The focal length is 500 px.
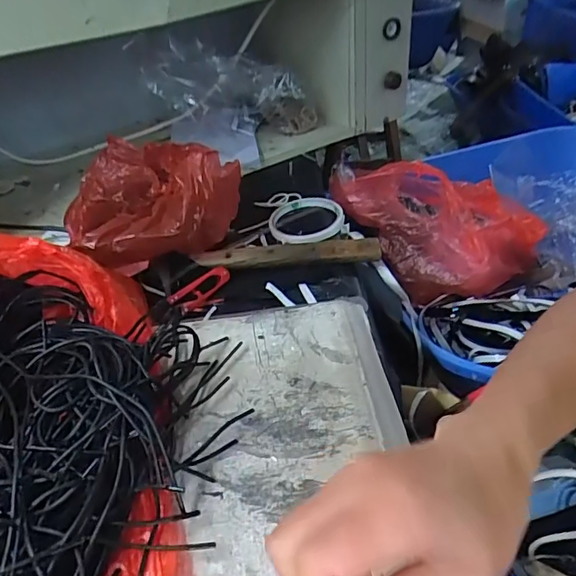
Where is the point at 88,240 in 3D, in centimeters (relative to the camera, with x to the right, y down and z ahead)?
(-19.1, -4.6, 48.2)

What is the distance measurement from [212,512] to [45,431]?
4.47 inches

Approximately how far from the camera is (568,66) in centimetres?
186.0

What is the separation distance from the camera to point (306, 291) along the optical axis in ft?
1.622

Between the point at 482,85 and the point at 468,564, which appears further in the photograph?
the point at 482,85

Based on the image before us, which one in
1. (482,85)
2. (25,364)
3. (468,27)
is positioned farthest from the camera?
(468,27)

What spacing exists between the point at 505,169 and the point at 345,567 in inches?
35.89

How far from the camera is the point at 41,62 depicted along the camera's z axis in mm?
620

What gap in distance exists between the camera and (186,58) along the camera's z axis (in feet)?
2.170

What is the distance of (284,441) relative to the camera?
334mm

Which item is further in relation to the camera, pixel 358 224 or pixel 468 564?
pixel 358 224

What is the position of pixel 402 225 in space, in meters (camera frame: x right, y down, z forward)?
(0.157, -0.086, 0.695)

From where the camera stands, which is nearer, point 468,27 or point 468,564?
point 468,564

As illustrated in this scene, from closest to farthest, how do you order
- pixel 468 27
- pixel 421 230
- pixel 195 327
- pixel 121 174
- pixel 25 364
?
pixel 25 364 → pixel 195 327 → pixel 121 174 → pixel 421 230 → pixel 468 27

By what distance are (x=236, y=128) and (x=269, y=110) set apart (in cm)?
6.0

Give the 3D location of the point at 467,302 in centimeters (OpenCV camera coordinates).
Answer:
(24.2, 2.0, 68.0)

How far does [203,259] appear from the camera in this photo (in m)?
0.517

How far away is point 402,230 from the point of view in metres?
0.697

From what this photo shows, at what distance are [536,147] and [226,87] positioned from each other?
23.15 inches

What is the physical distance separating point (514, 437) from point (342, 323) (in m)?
0.193

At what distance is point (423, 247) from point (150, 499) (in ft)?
1.645

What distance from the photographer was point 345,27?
754 mm

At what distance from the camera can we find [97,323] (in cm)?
39.4
